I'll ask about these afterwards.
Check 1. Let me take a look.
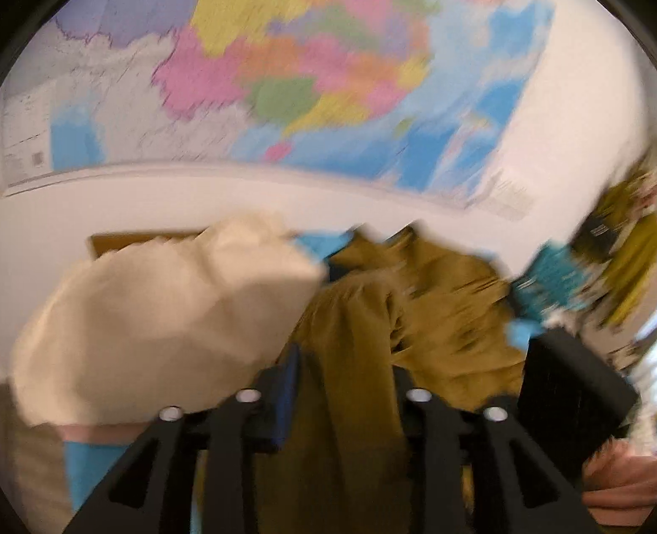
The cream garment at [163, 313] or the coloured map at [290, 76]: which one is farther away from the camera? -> coloured map
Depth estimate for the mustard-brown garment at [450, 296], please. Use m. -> 0.404
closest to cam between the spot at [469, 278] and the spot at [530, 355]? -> spot at [530, 355]
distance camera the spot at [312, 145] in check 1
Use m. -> 0.333
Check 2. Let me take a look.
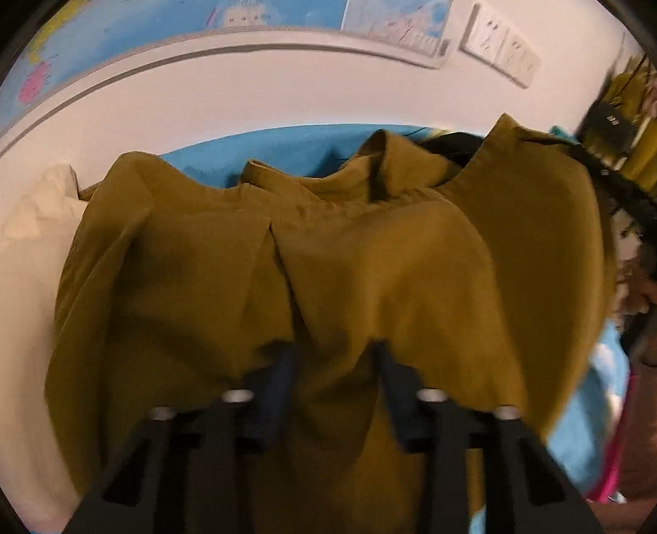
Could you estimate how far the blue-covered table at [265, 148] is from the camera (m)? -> 0.238
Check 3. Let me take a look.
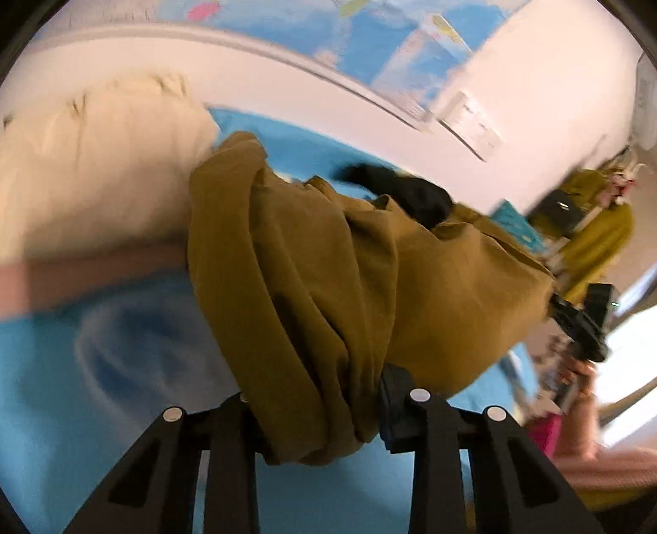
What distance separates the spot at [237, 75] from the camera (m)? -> 0.262
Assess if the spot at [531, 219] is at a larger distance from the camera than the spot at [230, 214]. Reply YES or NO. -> YES
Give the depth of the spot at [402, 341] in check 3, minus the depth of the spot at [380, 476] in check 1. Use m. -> 0.055
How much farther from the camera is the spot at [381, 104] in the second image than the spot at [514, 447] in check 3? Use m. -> 0.234
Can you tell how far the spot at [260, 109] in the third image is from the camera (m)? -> 0.322
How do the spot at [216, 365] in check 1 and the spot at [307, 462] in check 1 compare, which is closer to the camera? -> spot at [307, 462] in check 1
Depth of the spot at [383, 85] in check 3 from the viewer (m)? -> 0.344
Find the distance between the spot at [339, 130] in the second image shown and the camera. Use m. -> 0.266
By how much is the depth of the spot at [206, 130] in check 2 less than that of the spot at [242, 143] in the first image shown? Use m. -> 0.091
